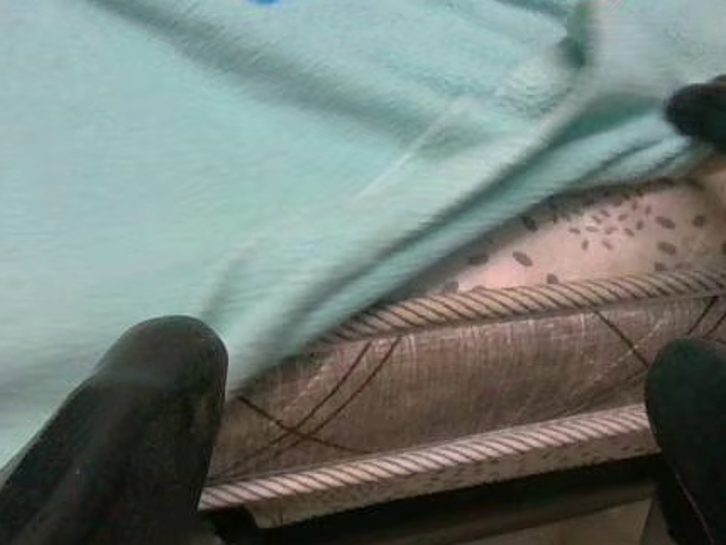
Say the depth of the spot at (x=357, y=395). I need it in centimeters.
Roughly 24.0 centimeters
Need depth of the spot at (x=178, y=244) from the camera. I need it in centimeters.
Roughly 23.7 centimeters
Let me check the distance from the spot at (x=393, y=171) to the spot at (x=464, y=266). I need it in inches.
Roughly 1.8 inches
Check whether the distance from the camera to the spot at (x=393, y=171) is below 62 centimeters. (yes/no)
Yes
